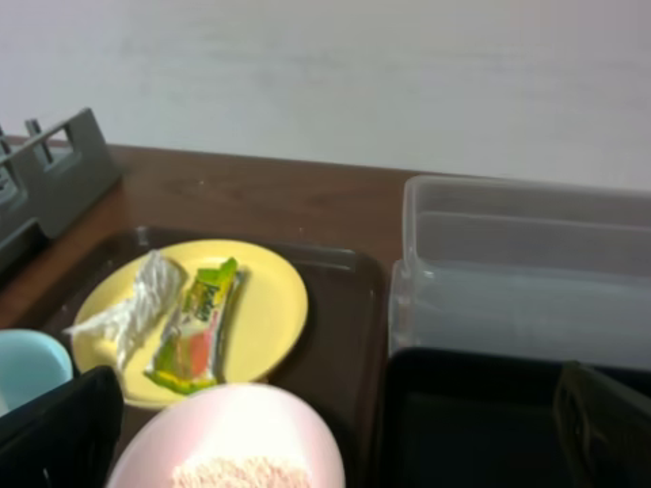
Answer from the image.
**Question:** Judging by the image, which way, down or up, should the yellow plate at 269,313 go to reach the white bowl at 239,420?
(1) down (2) up
**Answer:** (1)

**Question:** Direction check: does moving the yellow plate at 269,313 to the light blue bowl at 25,358 mean going left or right in the image?
(1) left (2) right
**Answer:** (1)

**Question:** Going by the photo, to move the light blue bowl at 25,358 to where the white bowl at 239,420 is, would you go right or left?
(1) left (2) right
**Answer:** (2)

**Question:** In the direction the gripper is pointing, would moving 0.09 m leave the fingertips short of the white bowl at 239,420?
(1) Yes (2) No
**Answer:** (1)

